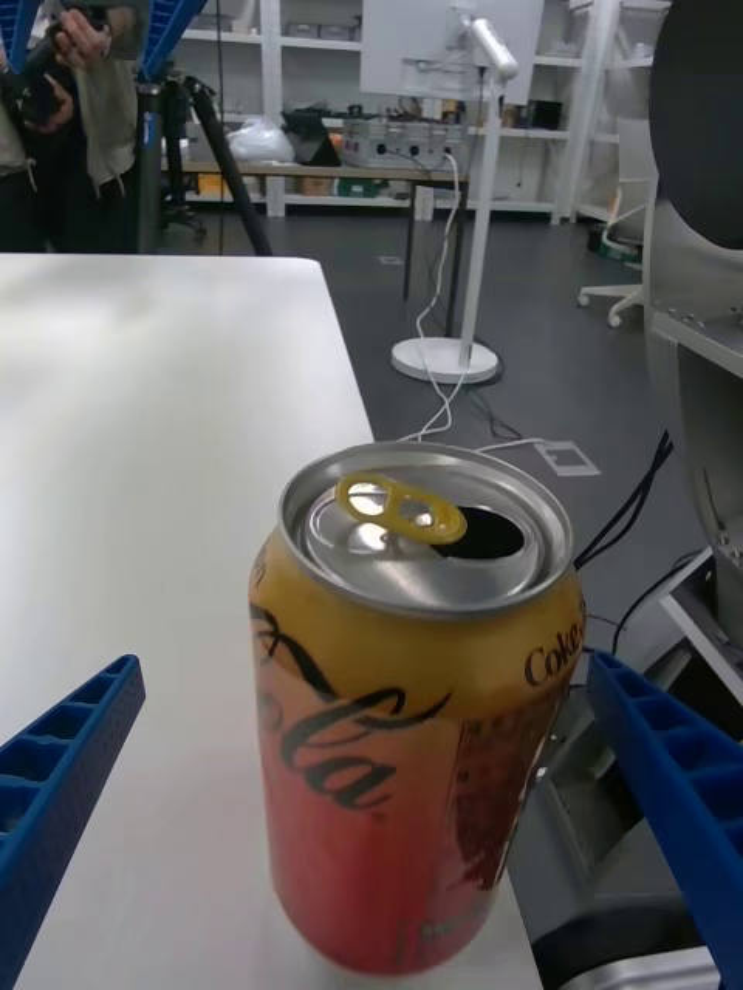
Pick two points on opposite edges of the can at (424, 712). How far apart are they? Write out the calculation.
Real size ≈ 12.8 cm
Edge pixels: (405, 442), (443, 961)
Apparent size = √((443 − 405)² + (961 − 442)²) = 520 px
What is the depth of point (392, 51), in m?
2.085
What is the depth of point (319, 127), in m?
2.377
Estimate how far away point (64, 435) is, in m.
0.406
